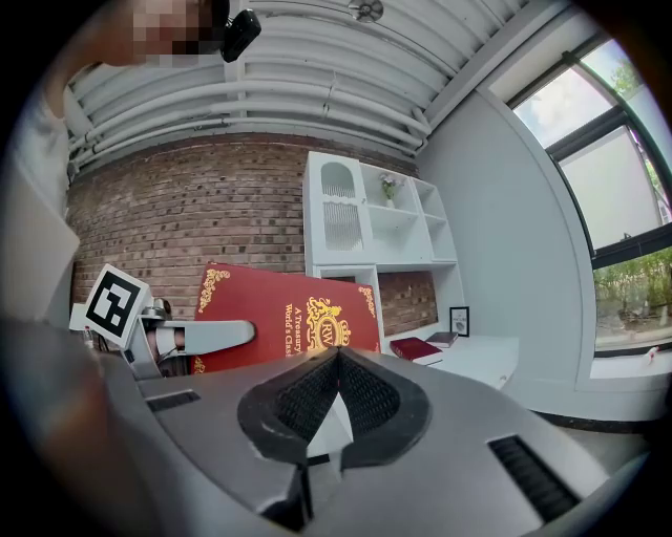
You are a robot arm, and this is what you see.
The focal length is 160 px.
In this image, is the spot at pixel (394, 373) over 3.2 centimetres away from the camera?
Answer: Yep
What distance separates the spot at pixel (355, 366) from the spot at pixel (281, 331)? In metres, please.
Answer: It comes to 0.124 metres.
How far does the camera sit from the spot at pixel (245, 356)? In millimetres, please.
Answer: 149 millimetres from the camera.
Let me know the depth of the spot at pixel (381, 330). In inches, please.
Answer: The camera is 26.8 inches from the spot at pixel (381, 330).
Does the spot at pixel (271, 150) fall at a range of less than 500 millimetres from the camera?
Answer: Nope
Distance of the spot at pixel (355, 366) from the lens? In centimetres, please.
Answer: Somewhere near 8.4 centimetres.
